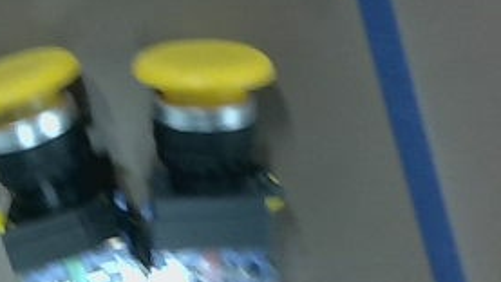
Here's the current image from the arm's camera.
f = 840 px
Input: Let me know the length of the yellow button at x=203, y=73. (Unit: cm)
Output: 3.8 cm
